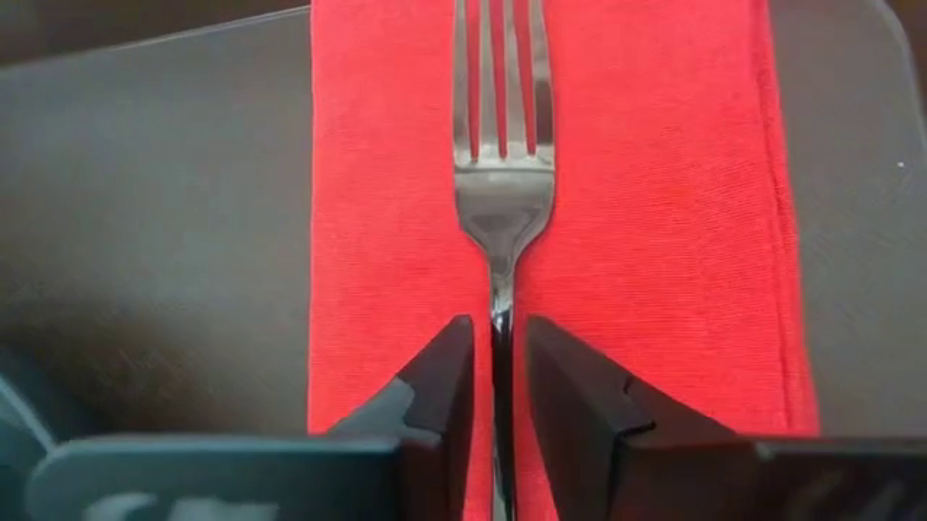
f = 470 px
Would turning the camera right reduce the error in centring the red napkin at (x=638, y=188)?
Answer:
yes
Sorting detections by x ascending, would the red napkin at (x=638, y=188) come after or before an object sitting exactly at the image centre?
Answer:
after
